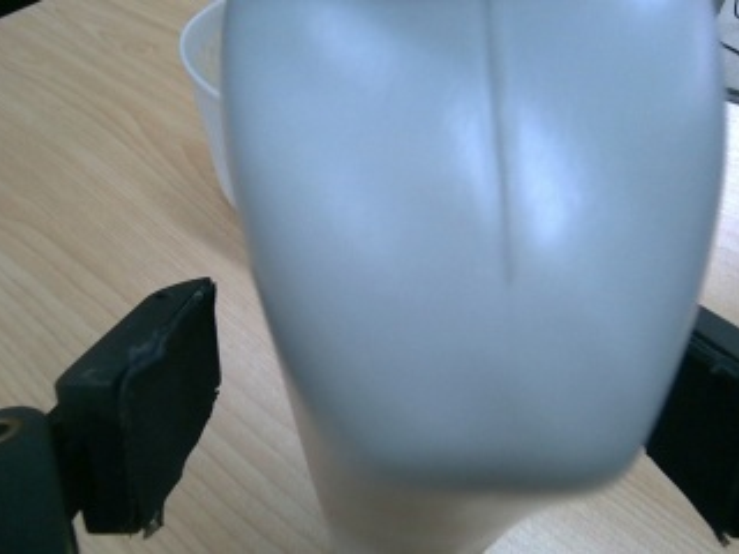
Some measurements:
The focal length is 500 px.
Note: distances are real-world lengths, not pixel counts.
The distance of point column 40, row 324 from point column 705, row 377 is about 294 mm.
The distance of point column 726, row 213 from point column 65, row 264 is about 387 mm.
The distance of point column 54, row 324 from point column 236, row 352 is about 103 mm.
